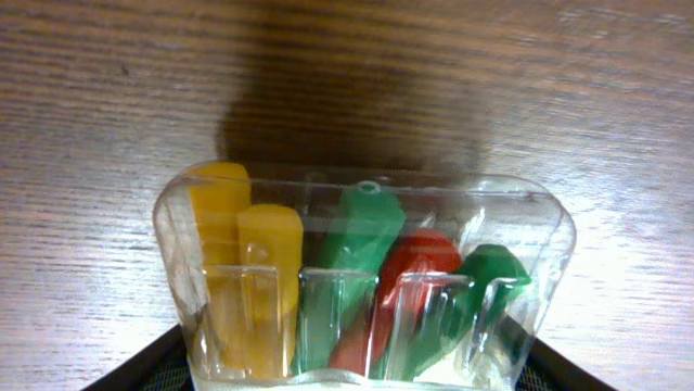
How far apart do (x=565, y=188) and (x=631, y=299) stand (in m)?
0.05

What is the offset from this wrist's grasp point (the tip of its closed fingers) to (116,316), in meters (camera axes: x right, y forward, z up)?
(-0.063, 0.001, 0.001)

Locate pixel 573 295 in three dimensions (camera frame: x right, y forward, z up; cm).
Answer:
(6.4, 9.9, -2.8)

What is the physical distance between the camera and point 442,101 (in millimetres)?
70

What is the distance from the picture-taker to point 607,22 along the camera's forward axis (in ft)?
0.21

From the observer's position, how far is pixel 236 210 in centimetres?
5.9

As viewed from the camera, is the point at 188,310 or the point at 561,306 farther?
the point at 561,306

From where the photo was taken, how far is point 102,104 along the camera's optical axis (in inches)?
2.65

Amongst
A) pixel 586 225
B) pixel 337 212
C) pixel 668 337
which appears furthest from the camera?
pixel 668 337

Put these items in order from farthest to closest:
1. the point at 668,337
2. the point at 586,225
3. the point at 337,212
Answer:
the point at 668,337 → the point at 586,225 → the point at 337,212

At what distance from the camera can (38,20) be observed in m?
0.06

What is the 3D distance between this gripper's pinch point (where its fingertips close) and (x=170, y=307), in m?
0.05

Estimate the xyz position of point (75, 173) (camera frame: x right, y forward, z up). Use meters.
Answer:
(-0.058, 0.074, 0.005)

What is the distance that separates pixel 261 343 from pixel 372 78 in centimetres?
5.4

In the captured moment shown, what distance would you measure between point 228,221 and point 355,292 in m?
0.03

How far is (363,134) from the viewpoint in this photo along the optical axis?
7.2 cm

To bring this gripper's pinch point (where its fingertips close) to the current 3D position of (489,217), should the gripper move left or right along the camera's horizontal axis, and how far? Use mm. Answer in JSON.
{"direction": "right", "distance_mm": 28}

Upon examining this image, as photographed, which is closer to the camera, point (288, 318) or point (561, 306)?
point (288, 318)

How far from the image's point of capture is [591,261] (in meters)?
0.09

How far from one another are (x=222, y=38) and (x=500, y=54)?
0.168 ft

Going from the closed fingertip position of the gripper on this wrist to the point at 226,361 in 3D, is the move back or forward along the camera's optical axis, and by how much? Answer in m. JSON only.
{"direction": "back", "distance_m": 0.028}

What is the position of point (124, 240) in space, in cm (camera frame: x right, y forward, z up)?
(-5.3, 8.3, -1.1)

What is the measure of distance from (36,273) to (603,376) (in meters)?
0.17

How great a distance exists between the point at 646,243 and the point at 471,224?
0.06 m

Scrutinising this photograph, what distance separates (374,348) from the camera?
67 mm

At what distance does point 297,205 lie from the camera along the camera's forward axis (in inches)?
2.37

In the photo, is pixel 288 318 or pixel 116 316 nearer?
pixel 288 318
